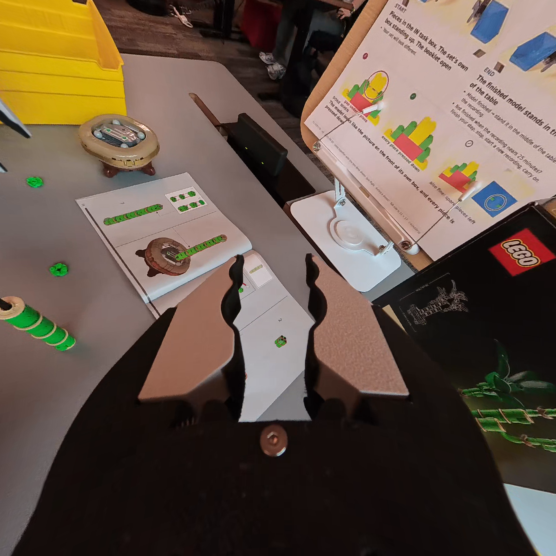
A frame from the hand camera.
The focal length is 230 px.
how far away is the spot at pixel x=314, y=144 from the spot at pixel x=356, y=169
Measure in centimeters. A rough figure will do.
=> Approx. 7 centimeters
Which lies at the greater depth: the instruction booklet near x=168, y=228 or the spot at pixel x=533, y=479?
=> The instruction booklet near x=168, y=228
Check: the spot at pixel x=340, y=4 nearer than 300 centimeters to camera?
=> Yes
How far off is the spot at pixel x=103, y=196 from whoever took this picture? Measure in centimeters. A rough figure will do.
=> Approx. 35 centimeters
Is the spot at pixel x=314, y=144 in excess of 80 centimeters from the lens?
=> No
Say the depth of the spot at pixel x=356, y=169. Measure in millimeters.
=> Approx. 323 millimeters
